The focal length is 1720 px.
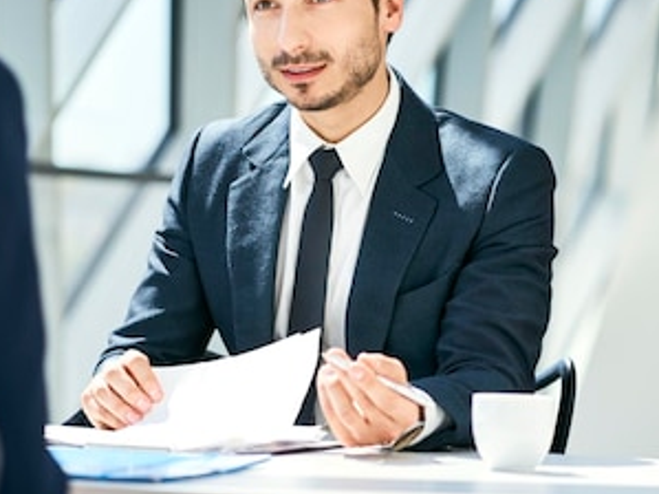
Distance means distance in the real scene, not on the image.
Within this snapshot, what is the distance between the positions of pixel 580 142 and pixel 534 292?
284 inches

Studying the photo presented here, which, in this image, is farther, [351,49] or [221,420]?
[351,49]

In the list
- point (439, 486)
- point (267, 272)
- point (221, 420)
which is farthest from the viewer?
point (267, 272)

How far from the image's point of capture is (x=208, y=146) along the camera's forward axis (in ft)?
8.62

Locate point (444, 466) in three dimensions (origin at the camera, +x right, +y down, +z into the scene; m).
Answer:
(0.12, 0.23, 1.83)

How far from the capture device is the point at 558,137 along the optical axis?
9.23 metres

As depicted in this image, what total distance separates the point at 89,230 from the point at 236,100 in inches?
31.5

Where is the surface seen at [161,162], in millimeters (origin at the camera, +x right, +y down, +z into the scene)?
(-630, -319, 6435)

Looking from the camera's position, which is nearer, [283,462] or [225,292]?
[283,462]

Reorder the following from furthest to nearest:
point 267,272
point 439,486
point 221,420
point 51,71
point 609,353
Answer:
point 609,353, point 51,71, point 267,272, point 221,420, point 439,486

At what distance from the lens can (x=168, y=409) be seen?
84.2 inches

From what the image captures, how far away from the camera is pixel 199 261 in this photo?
254 centimetres

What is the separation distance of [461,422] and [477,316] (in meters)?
0.26

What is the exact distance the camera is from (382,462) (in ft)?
6.07

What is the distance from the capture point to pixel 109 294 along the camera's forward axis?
20.7ft

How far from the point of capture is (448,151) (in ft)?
8.24

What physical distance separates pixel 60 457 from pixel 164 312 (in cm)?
79

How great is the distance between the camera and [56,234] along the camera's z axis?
585cm

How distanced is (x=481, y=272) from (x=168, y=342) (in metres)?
0.49

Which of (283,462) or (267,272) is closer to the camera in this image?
(283,462)

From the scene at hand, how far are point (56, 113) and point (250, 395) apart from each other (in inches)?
153

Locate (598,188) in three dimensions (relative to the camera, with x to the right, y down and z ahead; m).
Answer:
(1.56, -0.34, 10.04)

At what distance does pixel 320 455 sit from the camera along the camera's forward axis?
6.23 ft
